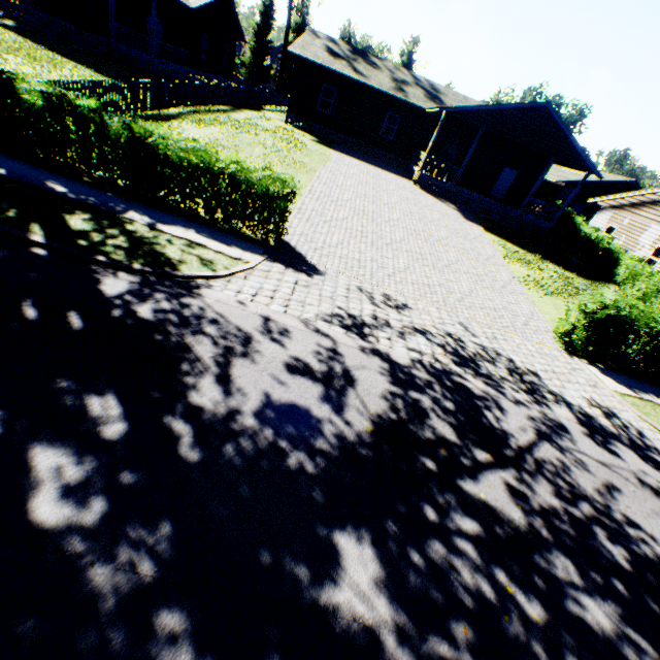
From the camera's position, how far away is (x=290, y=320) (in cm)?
689

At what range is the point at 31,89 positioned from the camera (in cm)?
802

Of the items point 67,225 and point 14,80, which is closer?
point 67,225

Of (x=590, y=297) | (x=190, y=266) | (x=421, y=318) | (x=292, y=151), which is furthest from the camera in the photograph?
(x=292, y=151)

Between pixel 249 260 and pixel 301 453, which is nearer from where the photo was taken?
pixel 301 453

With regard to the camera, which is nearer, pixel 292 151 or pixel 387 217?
pixel 387 217

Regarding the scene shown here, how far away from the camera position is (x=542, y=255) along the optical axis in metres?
20.1

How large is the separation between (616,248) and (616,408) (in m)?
18.5

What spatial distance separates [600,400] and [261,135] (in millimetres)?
18736

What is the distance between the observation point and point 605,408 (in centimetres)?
835

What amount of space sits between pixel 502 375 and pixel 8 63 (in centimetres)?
2337

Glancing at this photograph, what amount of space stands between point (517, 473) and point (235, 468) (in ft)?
15.0

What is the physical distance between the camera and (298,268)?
8.95 m

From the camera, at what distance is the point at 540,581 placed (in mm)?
4137

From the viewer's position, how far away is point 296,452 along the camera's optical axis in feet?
14.5

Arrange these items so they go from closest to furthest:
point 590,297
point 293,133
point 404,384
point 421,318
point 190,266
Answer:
point 404,384, point 190,266, point 421,318, point 590,297, point 293,133

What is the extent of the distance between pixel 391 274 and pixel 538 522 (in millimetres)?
7612

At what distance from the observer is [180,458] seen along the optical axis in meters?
3.86

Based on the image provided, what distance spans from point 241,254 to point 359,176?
44.0 ft

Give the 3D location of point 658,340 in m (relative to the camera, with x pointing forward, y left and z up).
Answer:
(10.15, -10.10, -0.33)

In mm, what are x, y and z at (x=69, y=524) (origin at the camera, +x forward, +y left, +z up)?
(3045, 2403, -1794)

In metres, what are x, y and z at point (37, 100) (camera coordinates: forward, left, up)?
(8.48, 7.51, 5.89)

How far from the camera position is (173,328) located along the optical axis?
555 cm
